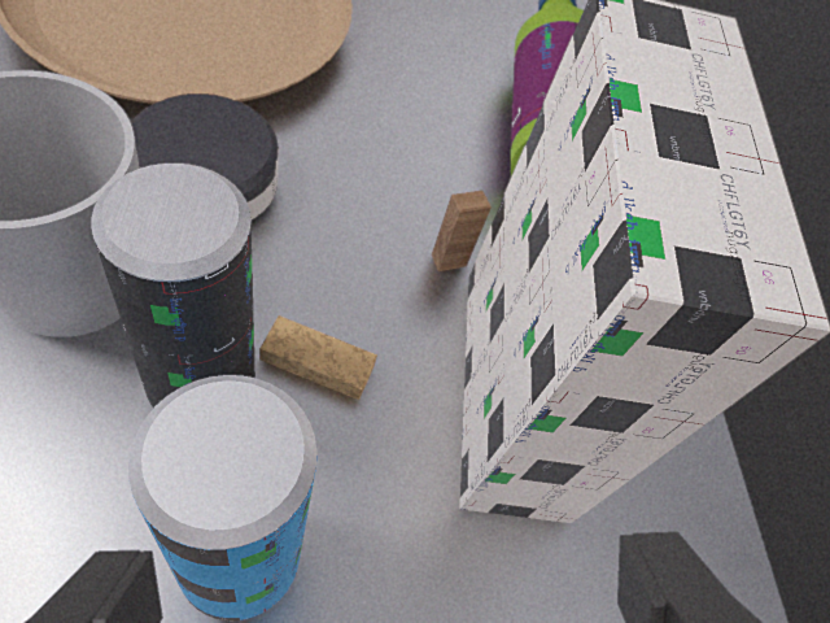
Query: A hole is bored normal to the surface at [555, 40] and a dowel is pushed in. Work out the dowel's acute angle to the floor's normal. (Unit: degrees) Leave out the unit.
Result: 25
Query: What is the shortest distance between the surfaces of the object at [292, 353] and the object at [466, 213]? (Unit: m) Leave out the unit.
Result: 0.078
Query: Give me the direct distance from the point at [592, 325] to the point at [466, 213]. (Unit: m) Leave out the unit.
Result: 0.180
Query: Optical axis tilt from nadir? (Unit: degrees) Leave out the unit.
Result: 34
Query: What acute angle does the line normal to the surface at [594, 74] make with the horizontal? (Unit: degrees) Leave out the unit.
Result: 0
